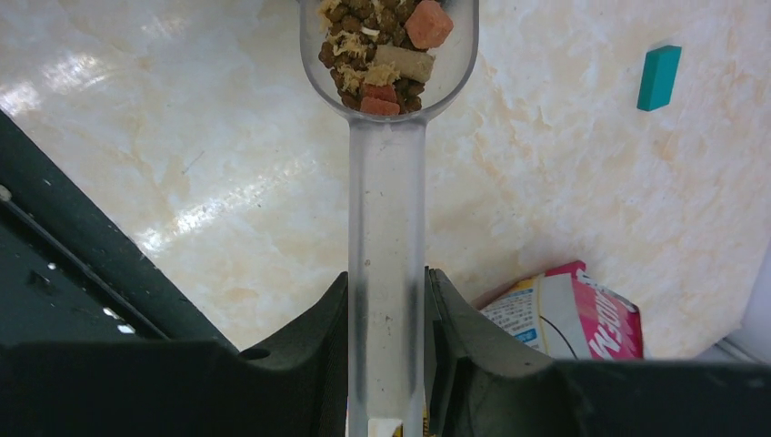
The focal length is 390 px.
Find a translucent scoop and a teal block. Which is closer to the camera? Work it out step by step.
Translucent scoop: at (386, 216), depth ≈ 12.2 cm
Teal block: at (662, 58), depth ≈ 32.5 cm
Comparison: 12.2 < 32.5
Closer to the camera: translucent scoop
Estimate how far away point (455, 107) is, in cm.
28.8
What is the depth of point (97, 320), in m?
0.261
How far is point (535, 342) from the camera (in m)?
0.312
